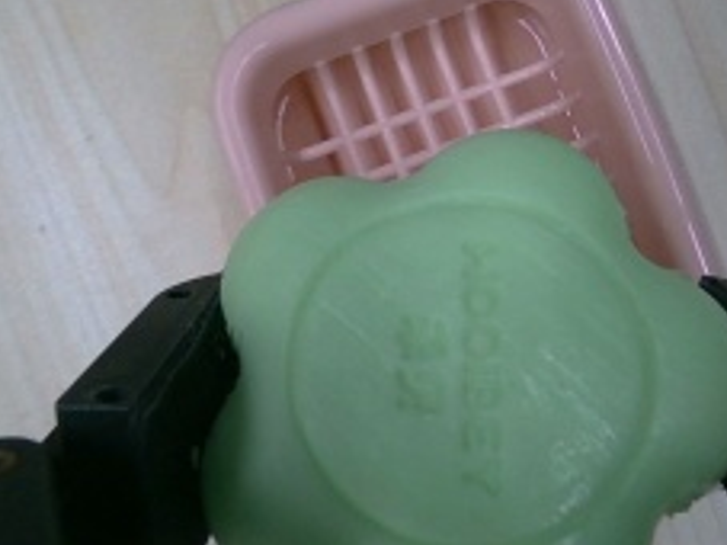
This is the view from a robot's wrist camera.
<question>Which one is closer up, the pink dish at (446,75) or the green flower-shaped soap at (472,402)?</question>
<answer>The green flower-shaped soap is the nearer one.</answer>
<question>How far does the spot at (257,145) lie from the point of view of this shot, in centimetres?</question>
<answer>About 14.3 cm.</answer>
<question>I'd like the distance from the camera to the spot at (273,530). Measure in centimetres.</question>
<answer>I'd estimate 7.4 cm.</answer>
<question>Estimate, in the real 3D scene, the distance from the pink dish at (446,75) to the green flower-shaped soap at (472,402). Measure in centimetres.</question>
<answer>Best guess: 10.2 cm.</answer>
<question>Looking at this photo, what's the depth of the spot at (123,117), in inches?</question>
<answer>Close to 7.0 in.</answer>
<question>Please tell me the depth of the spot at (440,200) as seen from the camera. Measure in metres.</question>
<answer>Roughly 0.075 m.</answer>
